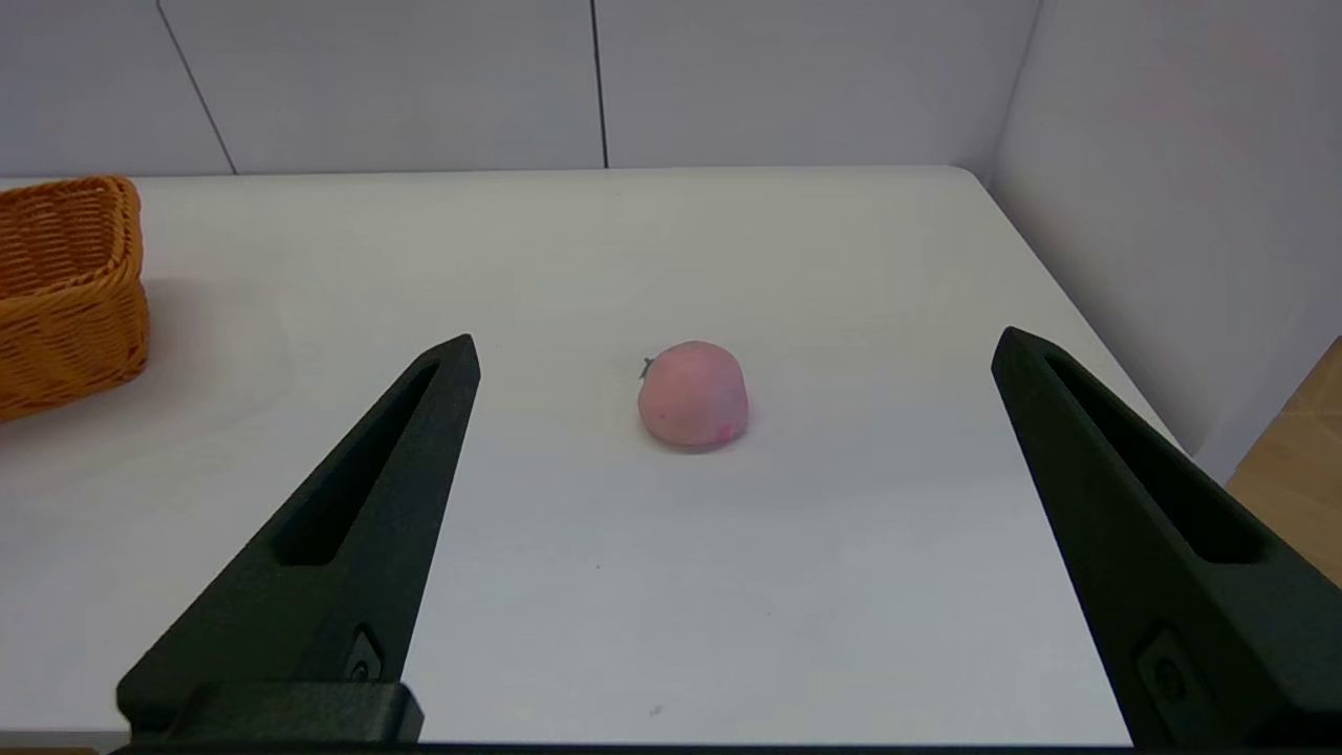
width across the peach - 5.6 centimeters
